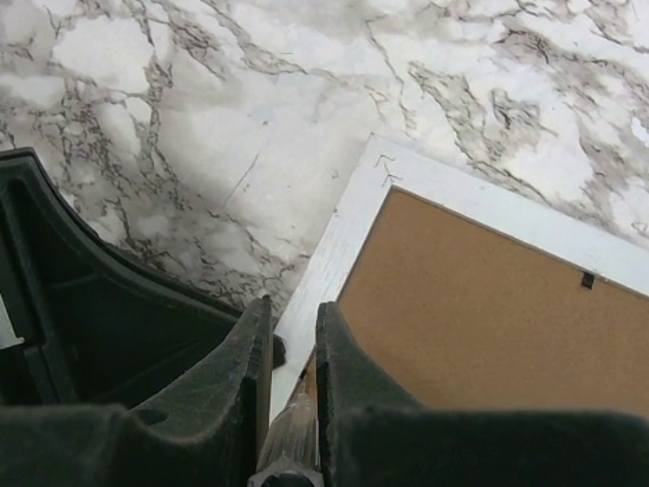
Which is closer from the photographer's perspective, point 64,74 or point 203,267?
point 203,267

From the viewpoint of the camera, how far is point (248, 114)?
0.881ft

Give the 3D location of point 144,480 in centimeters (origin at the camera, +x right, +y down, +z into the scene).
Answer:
(-1.5, 2.0, 4.5)

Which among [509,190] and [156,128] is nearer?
[509,190]

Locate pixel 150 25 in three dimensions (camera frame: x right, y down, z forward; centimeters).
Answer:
(-9.1, -11.4, 28.2)

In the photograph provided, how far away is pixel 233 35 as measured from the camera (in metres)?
0.28

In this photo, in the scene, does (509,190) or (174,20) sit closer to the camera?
(509,190)

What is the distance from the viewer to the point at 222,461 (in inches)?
2.38

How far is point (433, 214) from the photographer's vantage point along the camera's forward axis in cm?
24.1

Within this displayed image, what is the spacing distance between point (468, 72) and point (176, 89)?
145 millimetres

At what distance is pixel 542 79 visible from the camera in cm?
25.8

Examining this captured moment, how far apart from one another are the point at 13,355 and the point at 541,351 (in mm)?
189

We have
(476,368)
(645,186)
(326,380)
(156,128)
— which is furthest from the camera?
(156,128)

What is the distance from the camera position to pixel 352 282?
237 millimetres

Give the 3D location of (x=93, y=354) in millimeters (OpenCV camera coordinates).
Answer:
(-74, 36, 173)

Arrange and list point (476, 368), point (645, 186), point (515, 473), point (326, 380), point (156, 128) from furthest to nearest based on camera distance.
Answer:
point (156, 128), point (645, 186), point (476, 368), point (326, 380), point (515, 473)

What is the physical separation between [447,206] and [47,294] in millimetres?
166

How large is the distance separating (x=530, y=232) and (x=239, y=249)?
0.13 metres

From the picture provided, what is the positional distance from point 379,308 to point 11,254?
0.14 meters

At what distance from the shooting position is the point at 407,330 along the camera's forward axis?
8.87 inches

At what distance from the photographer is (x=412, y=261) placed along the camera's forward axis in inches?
9.18

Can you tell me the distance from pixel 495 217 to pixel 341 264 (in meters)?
0.07

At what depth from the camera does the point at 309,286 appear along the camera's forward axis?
247mm
